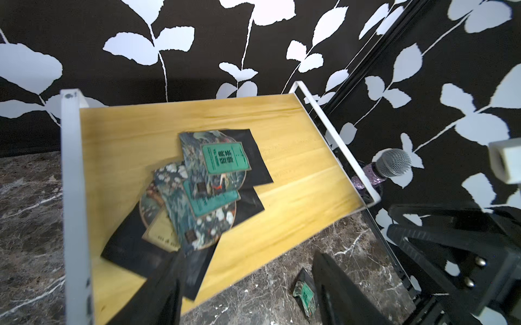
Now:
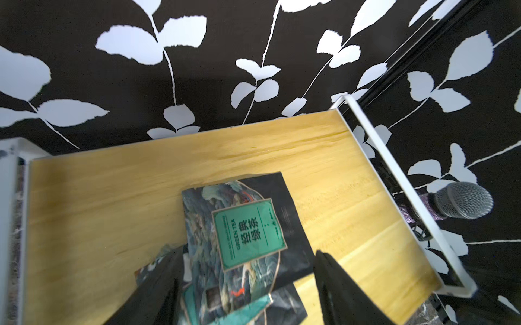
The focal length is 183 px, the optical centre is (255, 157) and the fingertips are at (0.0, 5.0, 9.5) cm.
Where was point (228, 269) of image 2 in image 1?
[211, 174]
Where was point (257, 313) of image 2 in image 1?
[230, 201]
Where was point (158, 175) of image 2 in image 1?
[163, 123]
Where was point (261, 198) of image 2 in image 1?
[234, 141]
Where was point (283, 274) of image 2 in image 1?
[247, 182]
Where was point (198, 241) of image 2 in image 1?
[191, 159]
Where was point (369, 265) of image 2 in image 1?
[312, 188]
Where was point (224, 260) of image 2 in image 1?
[208, 169]
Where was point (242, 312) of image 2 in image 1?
[220, 199]
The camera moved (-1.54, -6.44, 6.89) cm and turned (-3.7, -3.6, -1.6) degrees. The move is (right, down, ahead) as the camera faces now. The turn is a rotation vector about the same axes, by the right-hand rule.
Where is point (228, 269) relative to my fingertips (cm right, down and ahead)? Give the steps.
Match in image 1: (211, 174)
Lens distortion: small
With the camera's turn undone = (211, 174) rotated by (3.7, 3.6, 1.6) degrees = (223, 161)
Disparity in y = 161 − 269 = -108 px
Pixels from centre = 161 − 157 = 4 px
Depth = (focal length × move down − pixels from centre × move ahead) ÷ disparity = (183 × (-6.44) − 4 × 6.89) ÷ (-108) = (-1178.52 − 27.56) ÷ (-108) = -1206.08 ÷ (-108) = 11.2 cm
Right of the camera ≈ -1.7 cm
Down from the camera ≈ 6.4 cm
From the fingertips = (right, down, depth) − fingertips = (-1.7, 6.4, 11.2) − (0.0, 5.0, 9.5) = (-1.7, 1.4, 1.7) cm
Between the fingers? no
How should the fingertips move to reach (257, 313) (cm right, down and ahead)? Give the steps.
Match in image 1: (230, 201)
Lens distortion: small
With the camera's turn undone = (230, 201) rotated by (3.7, 3.6, 1.6) degrees = (241, 188)
Disparity in y = 188 − 313 = -125 px
Pixels from centre = 188 − 157 = 31 px
Depth = (focal length × move down − pixels from centre × move ahead) ÷ disparity = (183 × (-6.44) − 31 × 6.89) ÷ (-125) = (-1178.52 − 213.59) ÷ (-125) = -1392.11 ÷ (-125) = 11.1 cm
Right of the camera ≈ 0.1 cm
Down from the camera ≈ 8.9 cm
From the fingertips = (right, down, depth) − fingertips = (0.1, 8.9, 11.1) − (0.0, 5.0, 9.5) = (0.1, 3.9, 1.6) cm
Between the fingers? no
